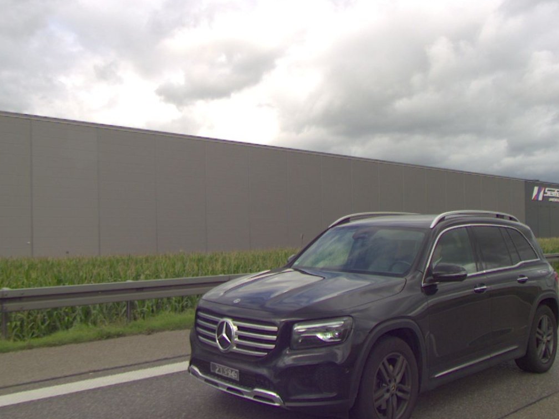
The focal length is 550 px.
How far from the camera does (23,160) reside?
53.6 m

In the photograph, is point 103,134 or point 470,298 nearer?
point 470,298

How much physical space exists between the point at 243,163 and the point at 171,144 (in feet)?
38.1

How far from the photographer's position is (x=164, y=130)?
6556 cm

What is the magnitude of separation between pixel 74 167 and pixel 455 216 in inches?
2252

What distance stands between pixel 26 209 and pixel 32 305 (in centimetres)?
5114

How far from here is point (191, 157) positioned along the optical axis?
223ft

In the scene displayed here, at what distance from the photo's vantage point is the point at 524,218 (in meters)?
6.75

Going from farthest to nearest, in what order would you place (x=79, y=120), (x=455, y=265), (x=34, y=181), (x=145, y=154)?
1. (x=145, y=154)
2. (x=79, y=120)
3. (x=34, y=181)
4. (x=455, y=265)

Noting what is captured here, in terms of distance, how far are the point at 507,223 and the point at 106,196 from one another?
5793 centimetres

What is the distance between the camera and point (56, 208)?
55709mm

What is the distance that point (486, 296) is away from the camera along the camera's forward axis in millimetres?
5252

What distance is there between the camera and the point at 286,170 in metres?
79.9

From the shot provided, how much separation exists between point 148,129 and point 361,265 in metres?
60.5

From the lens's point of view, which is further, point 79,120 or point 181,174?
point 181,174

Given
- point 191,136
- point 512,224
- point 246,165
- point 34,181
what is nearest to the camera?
point 512,224

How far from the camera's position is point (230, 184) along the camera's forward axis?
7215 cm

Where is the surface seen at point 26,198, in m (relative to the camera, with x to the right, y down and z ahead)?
(-25.45, -1.12, 53.63)

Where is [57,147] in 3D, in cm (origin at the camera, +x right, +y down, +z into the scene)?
(-2329, -622, 5610)

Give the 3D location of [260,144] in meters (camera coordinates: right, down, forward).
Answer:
(-2.82, -8.58, 76.23)

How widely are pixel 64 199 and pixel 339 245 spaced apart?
5555 centimetres

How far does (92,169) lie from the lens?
2312 inches
